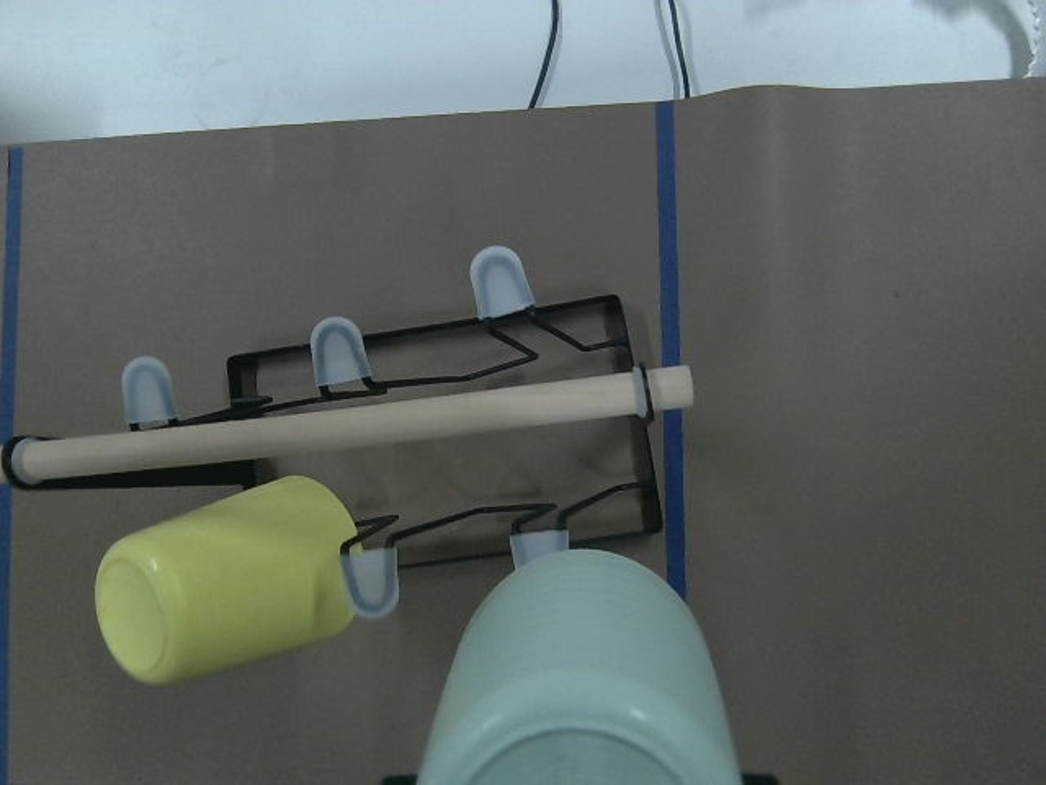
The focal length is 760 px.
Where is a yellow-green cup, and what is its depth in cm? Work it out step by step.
Pixel: (234, 581)
Edges: (204, 508), (254, 658)
Size in pixels = √((254 − 204)² + (658 − 508)²) = 158 px
Physical size ≈ 6.4 cm
Distance from the camera = focal length × physical size / size in pixels = 760 × 6.4 / 158 = 30.8 cm
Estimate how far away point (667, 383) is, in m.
0.246
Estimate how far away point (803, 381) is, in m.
0.413
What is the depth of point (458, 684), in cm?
14.8
